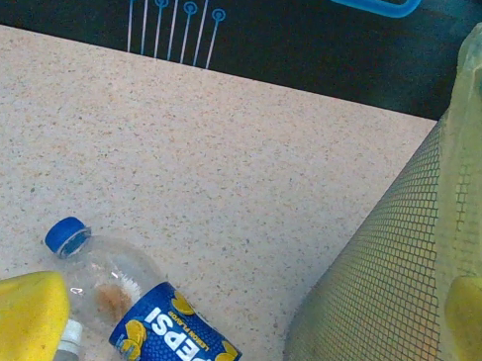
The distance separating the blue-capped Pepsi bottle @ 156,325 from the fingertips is 195 millimeters.
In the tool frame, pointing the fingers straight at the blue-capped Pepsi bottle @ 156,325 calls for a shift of 66 millimeters left and 148 millimeters down.
